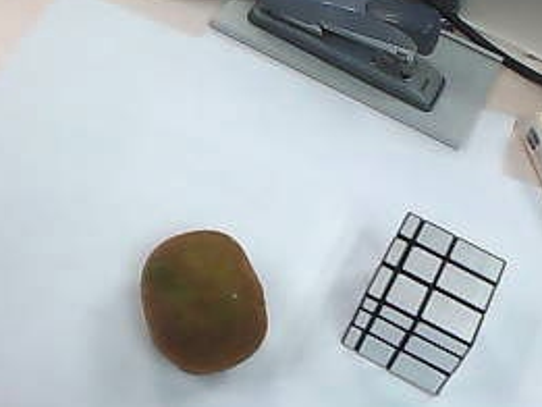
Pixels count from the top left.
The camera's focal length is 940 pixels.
Operator: What is the distance between the camera and pixel (312, 337)? Use a full sentence.
Robot: The range from the camera to pixel (312, 337) is 50.7 cm.
Operator: How far back from the lens is pixel (468, 258)? Use a full sentence.
Robot: The depth of pixel (468, 258) is 48.1 cm.
Operator: Give the 3D distance separating pixel (297, 138) and pixel (264, 329). Use a full sentence.
Robot: Measured point to point, pixel (297, 138) and pixel (264, 329) are 15.1 cm apart.
Operator: Which is closer to the camera if you compare pixel (410, 100) and pixel (173, 391)? Use a full sentence.
Robot: Of pixel (410, 100) and pixel (173, 391), the lower depth value goes to pixel (173, 391).
Operator: how far away is pixel (297, 138) from the camera in this shot
Use a full sentence.
Robot: As far as I can tell, pixel (297, 138) is 58.0 cm from the camera.
Operator: Estimate the real-world distance between pixel (468, 258) and pixel (410, 100). Use a full sentence.
Robot: Pixel (468, 258) and pixel (410, 100) are 15.6 cm apart.
